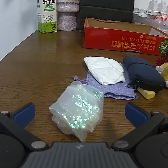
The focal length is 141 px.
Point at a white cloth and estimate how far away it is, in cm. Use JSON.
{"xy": [105, 70], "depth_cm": 28.9}
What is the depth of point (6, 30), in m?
0.770
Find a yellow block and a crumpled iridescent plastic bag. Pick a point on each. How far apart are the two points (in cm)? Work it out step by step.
Yellow block: pixel (147, 94), depth ≈ 22.9 cm
Crumpled iridescent plastic bag: pixel (79, 105), depth ≈ 14.5 cm
Gap across the image ≈ 12.1 cm
Depth gap = 22.9 − 14.5 = 8.4 cm
Distance = √(gap across the image² + depth gap²) = √(12.1² + 8.4²) = 14.7 cm
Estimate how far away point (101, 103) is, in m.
0.155
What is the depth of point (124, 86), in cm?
25.7
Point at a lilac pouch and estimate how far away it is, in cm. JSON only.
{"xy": [111, 88], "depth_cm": 24.6}
